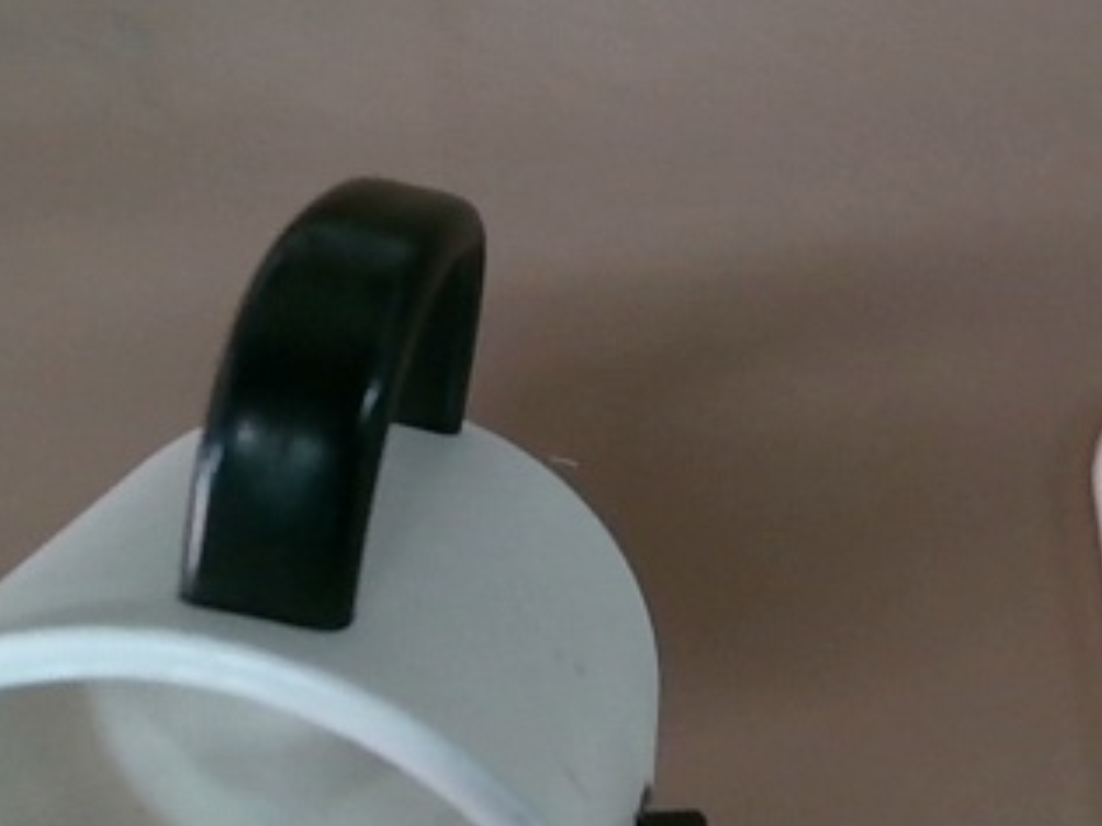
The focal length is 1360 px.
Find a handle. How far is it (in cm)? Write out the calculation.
Pixel: (358, 316)
Endpoints: (283, 622), (393, 184)
Apparent size = sqrt((393 - 283)**2 + (622 - 184)**2) = 452 px
Real size ~ 4.7 cm
Distance = focal length * real size / apparent size = 1360 * 4.7 / 452 = 14.1 cm
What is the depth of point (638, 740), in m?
0.159
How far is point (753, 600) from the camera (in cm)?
43.7
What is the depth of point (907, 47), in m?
0.408
